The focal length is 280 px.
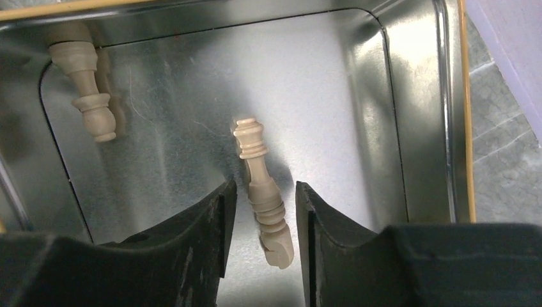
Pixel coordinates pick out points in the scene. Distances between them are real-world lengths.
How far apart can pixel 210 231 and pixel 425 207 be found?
130 mm

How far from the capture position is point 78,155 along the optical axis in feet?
0.440

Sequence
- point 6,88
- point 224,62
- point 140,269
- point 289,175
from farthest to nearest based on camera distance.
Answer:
point 289,175, point 224,62, point 6,88, point 140,269

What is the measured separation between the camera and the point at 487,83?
19.1cm

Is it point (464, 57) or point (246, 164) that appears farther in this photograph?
point (246, 164)

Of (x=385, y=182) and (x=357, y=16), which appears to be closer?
(x=357, y=16)

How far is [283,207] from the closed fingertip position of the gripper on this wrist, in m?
0.015

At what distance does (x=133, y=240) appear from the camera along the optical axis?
0.074 m

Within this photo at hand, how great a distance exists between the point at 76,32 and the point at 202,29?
5.4 cm

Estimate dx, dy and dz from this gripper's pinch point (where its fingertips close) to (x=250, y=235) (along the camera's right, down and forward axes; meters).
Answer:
(-0.009, 0.030, 0.014)

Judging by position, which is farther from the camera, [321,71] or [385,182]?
[385,182]

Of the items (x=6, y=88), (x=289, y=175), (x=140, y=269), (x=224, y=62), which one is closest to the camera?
(x=140, y=269)

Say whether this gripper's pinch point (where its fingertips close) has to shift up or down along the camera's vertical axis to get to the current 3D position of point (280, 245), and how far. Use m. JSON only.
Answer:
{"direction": "down", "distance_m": 0.031}

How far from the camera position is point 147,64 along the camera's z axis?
13.4 cm

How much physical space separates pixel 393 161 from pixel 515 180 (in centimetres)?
11.5

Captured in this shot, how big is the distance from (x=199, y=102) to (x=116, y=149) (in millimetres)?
47

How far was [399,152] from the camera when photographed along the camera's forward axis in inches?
6.90

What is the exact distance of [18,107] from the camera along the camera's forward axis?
0.363 feet

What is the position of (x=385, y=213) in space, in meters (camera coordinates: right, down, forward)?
(0.072, 0.041, 0.182)

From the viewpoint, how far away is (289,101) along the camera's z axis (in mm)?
156

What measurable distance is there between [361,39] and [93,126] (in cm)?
14.4

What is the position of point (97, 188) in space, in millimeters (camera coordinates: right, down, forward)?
(-90, 19, 139)

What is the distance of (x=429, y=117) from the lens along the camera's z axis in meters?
0.143

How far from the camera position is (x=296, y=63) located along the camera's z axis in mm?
153

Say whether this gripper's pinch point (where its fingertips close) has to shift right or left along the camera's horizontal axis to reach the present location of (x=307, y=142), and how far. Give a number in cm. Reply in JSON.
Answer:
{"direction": "right", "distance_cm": 2.4}

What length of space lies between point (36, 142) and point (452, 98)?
18.5 cm

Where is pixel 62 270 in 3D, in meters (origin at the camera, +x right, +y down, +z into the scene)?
(-0.028, 0.015, 0.036)
